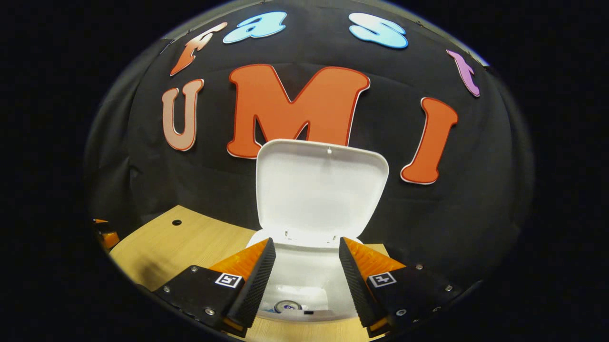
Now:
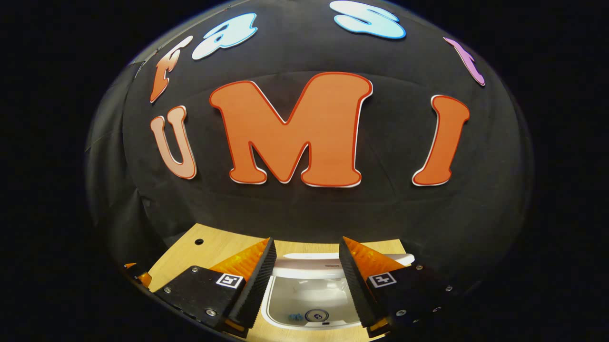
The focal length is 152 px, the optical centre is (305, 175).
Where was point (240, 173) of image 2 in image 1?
[238, 145]
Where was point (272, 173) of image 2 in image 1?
hidden
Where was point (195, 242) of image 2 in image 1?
[172, 222]
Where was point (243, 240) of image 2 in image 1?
[224, 227]
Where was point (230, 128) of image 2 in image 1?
[239, 103]
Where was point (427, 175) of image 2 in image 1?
[415, 172]
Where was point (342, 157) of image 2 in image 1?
[336, 140]
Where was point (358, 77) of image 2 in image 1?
[359, 73]
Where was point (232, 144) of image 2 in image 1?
[237, 117]
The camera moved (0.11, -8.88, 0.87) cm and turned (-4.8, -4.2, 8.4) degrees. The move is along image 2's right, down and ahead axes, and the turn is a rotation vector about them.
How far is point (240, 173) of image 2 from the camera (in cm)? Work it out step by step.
Match in image 1: (238, 145)
Lens distortion: too large to triangulate
Depth by eye ≈ 38.5 cm
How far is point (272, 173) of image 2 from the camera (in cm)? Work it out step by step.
Match in image 1: hidden, so can't triangulate
Depth by eye ≈ 37.1 cm
